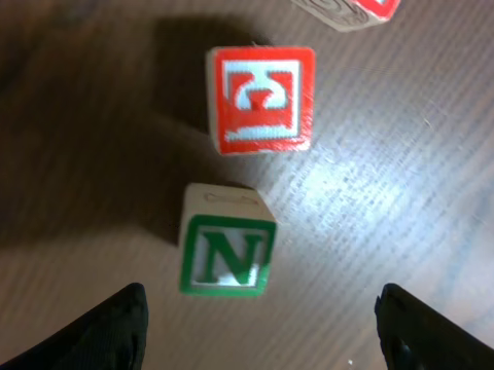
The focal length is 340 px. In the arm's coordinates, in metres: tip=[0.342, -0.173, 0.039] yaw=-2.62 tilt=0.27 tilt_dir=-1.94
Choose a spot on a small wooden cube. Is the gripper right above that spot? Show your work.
Small wooden cube: at (228, 226)
Spot straight below the gripper: (246, 271)
Gap right in the picture ≈ -0.005 m
Gap up in the picture ≈ 0.017 m
Picture right, in the arm's axes = (cos(yaw), sin(yaw)) = (cos(-2.62), sin(-2.62)) = (-0.867, -0.498)
Picture up, in the arm's axes = (-sin(yaw), cos(yaw)) = (0.498, -0.867)
Move = gap right × picture right + gap up × picture up = -0.005 × (-0.867, -0.498) + 0.017 × (0.498, -0.867) = (0.013, -0.012) m
New position = tip + move = (0.342, -0.173) + (0.013, -0.012) = (0.355, -0.185) m
Distance to move = √(0.013² + (-0.012)²) = 0.018 m
Lined up (within 0.02 m)? 0.018 < 0.02, so yes
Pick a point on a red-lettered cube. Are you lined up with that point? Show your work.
Red-lettered cube: at (260, 76)
Spot straight below the gripper: (246, 271)
Gap right in the picture ≈ 0.004 m
Gap up in the picture ≈ 0.062 m
Picture right, in the arm's axes = (cos(yaw), sin(yaw)) = (cos(-2.62), sin(-2.62)) = (-0.867, -0.498)
Picture up, in the arm's axes = (-sin(yaw), cos(yaw)) = (0.498, -0.867)
Move = gap right × picture right + gap up × picture up = 0.004 × (-0.867, -0.498) + 0.062 × (0.498, -0.867) = (0.027, -0.056) m
New position = tip + move = (0.342, -0.173) + (0.027, -0.056) = (0.369, -0.229) m
Distance to move = √(0.027² + (-0.056)²) = 0.062 m
Lined up (within 0.02 m)? 0.062 ≥ 0.02, so no
